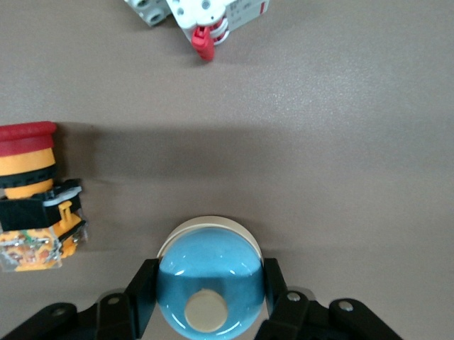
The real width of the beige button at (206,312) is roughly 19 millimeters.
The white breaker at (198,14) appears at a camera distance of 112 millimeters.
